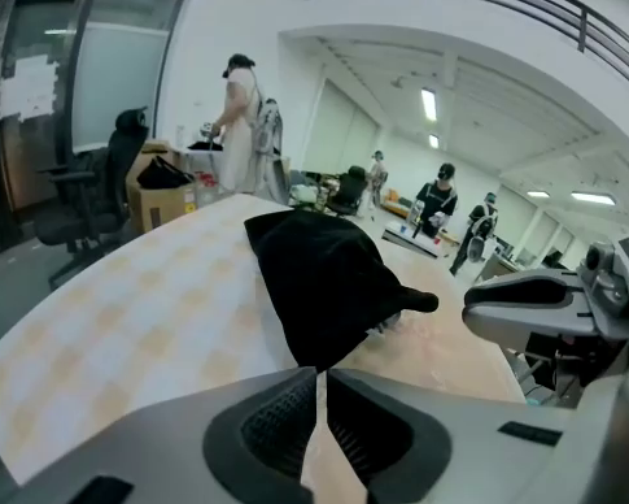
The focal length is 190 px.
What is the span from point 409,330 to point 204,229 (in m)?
0.401

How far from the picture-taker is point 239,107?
1200 millimetres

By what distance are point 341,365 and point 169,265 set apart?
0.264 meters

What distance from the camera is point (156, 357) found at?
0.451ft

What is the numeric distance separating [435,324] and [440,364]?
0.290ft

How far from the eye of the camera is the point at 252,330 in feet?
0.655

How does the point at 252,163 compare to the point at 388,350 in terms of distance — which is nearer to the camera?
the point at 388,350

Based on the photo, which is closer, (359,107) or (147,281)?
(147,281)

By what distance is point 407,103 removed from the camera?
11.295 feet

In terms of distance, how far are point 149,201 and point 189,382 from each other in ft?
5.305

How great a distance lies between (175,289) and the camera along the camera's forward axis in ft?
0.702

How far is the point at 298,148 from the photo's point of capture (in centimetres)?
325.6

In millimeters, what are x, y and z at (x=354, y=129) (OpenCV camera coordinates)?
(988, -3120, 4545)

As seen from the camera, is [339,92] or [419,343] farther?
[339,92]

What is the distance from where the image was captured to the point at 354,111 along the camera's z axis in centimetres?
415.5

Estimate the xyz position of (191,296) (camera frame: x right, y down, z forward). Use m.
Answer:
(-0.150, 0.052, 0.212)

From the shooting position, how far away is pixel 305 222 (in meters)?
0.302
